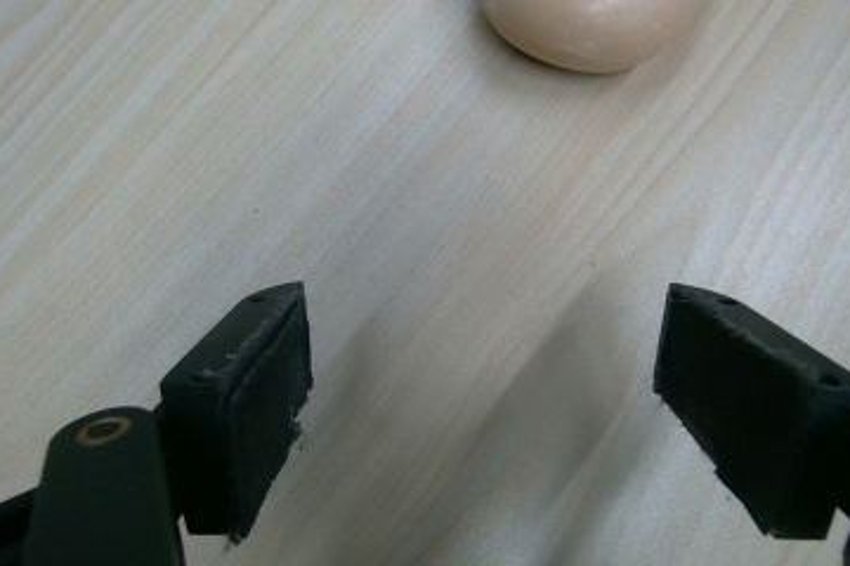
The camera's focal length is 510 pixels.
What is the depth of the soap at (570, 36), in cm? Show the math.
True span ~ 4.2 cm
Edge pixels: (501, 36), (681, 36)
Span in the image = 681 - 501 = 180 px
Distance from the camera = focal length * true span / span in the image = 510 * 4.2 / 180 = 11.9 cm
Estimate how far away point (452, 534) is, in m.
0.116
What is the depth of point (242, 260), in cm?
12.7
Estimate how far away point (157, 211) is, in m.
0.129
